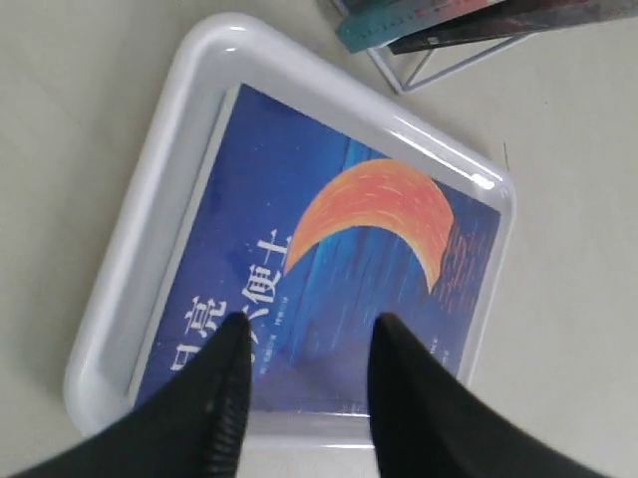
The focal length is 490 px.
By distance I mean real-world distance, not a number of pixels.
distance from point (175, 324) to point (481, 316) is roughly 22.4 cm
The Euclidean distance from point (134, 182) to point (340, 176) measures 10.2 cm.
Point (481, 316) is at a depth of 34.9 cm.
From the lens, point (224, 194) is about 22.0 cm away.
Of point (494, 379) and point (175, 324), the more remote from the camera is point (494, 379).
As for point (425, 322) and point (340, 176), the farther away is point (425, 322).
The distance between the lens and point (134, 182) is 20.2 cm.
